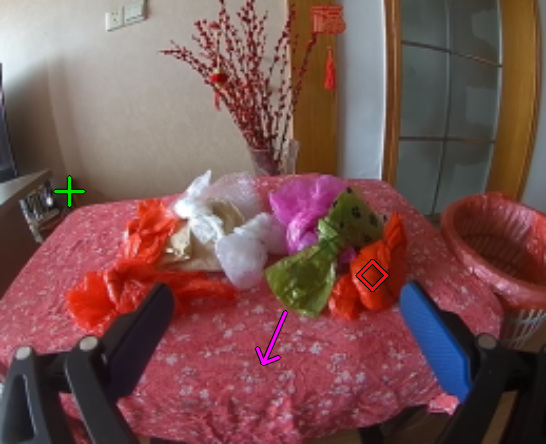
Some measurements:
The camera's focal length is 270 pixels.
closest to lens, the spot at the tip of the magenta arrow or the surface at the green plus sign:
the spot at the tip of the magenta arrow
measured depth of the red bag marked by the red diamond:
9.6 inches
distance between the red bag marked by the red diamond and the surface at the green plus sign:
49.2 inches
